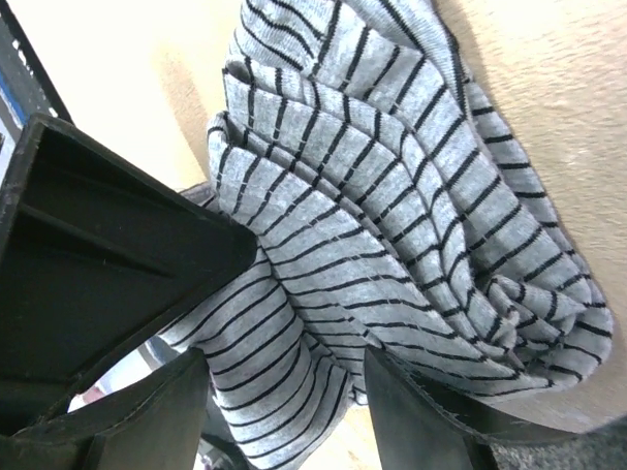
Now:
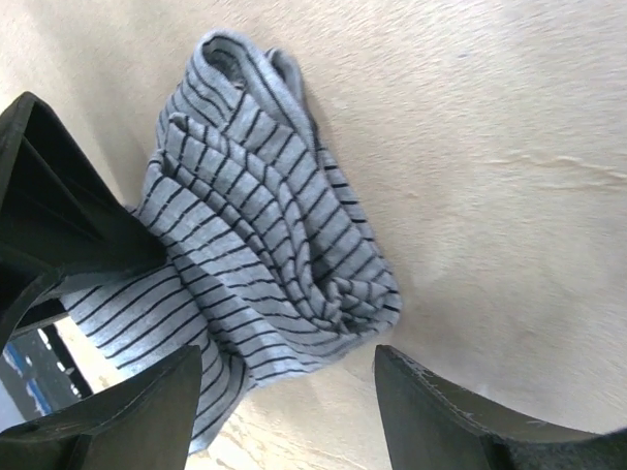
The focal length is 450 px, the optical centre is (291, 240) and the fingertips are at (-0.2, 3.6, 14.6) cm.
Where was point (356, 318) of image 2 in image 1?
[531, 343]
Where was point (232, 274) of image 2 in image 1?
[348, 264]
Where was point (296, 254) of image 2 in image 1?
[443, 241]
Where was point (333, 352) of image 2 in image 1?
[498, 394]
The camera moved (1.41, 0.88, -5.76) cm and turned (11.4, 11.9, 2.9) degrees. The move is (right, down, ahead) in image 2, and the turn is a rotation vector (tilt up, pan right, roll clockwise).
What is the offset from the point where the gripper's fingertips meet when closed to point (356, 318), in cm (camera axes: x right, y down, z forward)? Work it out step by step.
In image 1: (531, 343)
Lens distortion: small
Corrected for the turn = (531, 343) rotated by (-11.4, -11.9, -2.9) degrees = (439, 420)
Disparity in y = 420 - 318 = 102 px
Pixels from centre = 420 - 240 = 180 px
Depth = (focal length · move down - pixels from centre · move ahead) / disparity = (450 · 0.88 - 180 · (-5.76)) / 102 = (396 - (-1036.8)) / 102 = 1432.8 / 102 = 14.0 cm
Right of the camera = (x - centre x) · depth / focal length = (356 - 291) · 14.0 / 450 = 2.0 cm
Down from the camera = (y - centre y) · depth / focal length = (318 - 240) · 14.0 / 450 = 2.4 cm
From the fingertips = (right, down, depth) - fingertips = (2.0, 2.4, 14.0) - (-0.2, 3.6, 14.6) = (2.2, -1.2, -0.6) cm
Would closing now pinch that exact spot? maybe
